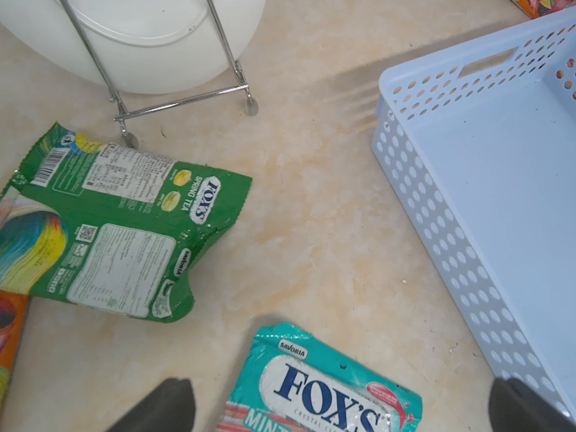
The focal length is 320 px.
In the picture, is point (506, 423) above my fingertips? No
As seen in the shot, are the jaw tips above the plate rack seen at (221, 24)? No
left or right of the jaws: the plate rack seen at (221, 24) left
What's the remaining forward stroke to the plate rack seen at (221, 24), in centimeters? 22
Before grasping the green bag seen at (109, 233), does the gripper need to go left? Yes
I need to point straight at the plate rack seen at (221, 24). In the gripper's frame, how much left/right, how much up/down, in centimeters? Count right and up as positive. -8, 9
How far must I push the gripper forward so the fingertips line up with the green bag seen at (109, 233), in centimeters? 15
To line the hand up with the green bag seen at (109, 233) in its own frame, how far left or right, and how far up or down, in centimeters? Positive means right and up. -17, -4
